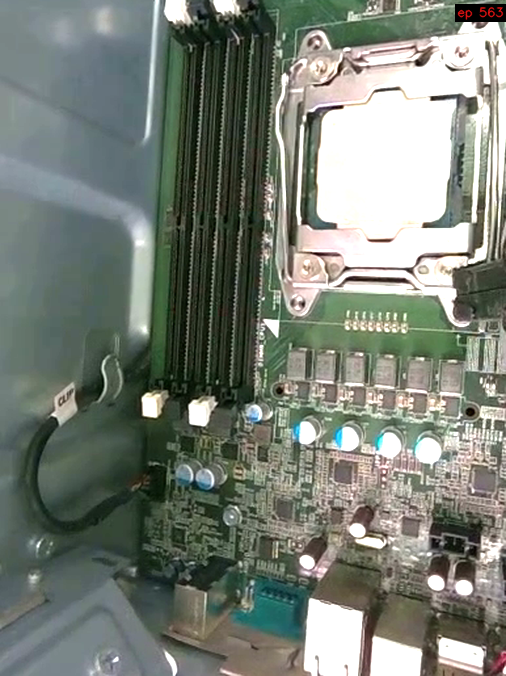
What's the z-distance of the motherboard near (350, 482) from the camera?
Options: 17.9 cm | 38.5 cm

17.9 cm

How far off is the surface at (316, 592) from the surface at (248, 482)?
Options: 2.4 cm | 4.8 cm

4.8 cm

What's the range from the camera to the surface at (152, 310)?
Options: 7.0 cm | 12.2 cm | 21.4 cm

21.4 cm

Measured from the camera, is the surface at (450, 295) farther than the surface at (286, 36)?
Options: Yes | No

No

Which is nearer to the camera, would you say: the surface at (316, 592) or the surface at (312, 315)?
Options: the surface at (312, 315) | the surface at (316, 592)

the surface at (316, 592)

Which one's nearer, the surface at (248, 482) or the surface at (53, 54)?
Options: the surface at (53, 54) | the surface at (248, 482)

the surface at (53, 54)

